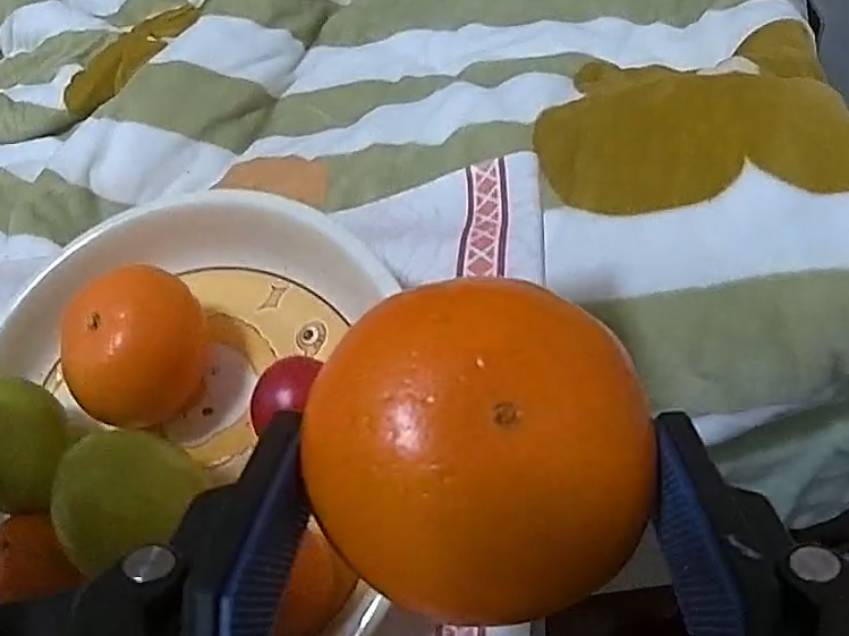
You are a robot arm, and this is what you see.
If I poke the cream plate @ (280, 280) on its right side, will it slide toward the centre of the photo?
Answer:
no
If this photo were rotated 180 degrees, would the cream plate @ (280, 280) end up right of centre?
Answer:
yes
